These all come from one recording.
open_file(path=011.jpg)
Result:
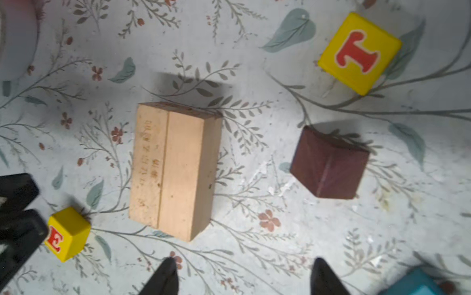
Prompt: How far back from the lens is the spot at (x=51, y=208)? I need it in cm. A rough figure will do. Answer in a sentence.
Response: From the viewpoint of this photo, the spot at (x=51, y=208) is 27 centimetres away.

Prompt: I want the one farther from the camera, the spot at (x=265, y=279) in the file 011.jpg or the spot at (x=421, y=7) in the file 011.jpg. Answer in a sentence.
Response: Of the spot at (x=265, y=279) in the file 011.jpg and the spot at (x=421, y=7) in the file 011.jpg, the more remote from the camera is the spot at (x=265, y=279) in the file 011.jpg.

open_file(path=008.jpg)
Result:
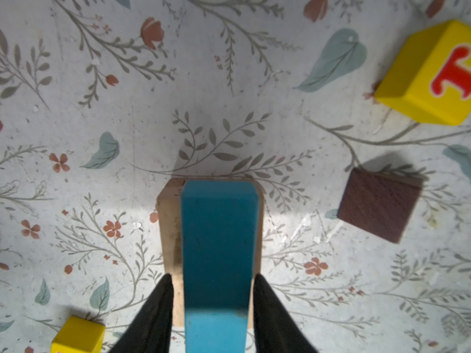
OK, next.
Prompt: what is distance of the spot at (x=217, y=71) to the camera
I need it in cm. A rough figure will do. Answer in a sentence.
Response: The camera is separated from the spot at (x=217, y=71) by 10 centimetres.

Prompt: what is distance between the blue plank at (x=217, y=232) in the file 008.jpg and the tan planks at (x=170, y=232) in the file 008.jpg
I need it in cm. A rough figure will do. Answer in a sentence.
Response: A straight line from the blue plank at (x=217, y=232) in the file 008.jpg to the tan planks at (x=170, y=232) in the file 008.jpg would be 3 centimetres long.

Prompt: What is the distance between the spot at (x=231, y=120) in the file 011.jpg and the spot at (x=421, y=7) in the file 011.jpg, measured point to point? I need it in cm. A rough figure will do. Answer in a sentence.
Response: The 3D distance between the spot at (x=231, y=120) in the file 011.jpg and the spot at (x=421, y=7) in the file 011.jpg comes to 12 centimetres.

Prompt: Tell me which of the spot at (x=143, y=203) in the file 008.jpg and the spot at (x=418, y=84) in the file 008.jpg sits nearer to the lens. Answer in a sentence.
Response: Depth-wise, of the spot at (x=143, y=203) in the file 008.jpg and the spot at (x=418, y=84) in the file 008.jpg, the nearer is the spot at (x=418, y=84) in the file 008.jpg.

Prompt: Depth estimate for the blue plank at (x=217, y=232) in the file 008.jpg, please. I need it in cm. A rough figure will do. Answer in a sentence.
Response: The estimated depth of the blue plank at (x=217, y=232) in the file 008.jpg from the camera is 8 centimetres.

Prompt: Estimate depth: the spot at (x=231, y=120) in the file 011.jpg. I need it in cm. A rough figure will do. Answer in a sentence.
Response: Seen from the camera, the spot at (x=231, y=120) in the file 011.jpg lies at a depth of 18 centimetres.

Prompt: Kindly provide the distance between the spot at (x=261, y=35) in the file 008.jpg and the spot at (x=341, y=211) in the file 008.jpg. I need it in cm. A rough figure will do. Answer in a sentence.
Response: Taking depth into account, the spot at (x=261, y=35) in the file 008.jpg and the spot at (x=341, y=211) in the file 008.jpg are 10 centimetres apart.

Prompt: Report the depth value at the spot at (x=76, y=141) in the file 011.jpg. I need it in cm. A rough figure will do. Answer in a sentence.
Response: The distance from the camera to the spot at (x=76, y=141) in the file 011.jpg is 24 centimetres.

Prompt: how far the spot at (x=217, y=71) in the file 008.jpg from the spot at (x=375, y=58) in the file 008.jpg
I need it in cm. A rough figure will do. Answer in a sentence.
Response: The distance separating the spot at (x=217, y=71) in the file 008.jpg and the spot at (x=375, y=58) in the file 008.jpg is roughly 8 centimetres.

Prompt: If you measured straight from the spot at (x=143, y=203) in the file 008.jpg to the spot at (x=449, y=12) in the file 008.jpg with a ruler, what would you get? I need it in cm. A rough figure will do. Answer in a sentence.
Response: The distance separating the spot at (x=143, y=203) in the file 008.jpg and the spot at (x=449, y=12) in the file 008.jpg is roughly 18 centimetres.

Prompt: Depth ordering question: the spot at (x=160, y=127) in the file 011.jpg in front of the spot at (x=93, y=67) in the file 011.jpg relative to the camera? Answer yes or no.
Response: Yes

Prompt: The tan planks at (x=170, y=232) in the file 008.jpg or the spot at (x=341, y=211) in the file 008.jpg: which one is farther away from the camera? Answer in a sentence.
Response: As for the tan planks at (x=170, y=232) in the file 008.jpg and the spot at (x=341, y=211) in the file 008.jpg, the farther away is the spot at (x=341, y=211) in the file 008.jpg.

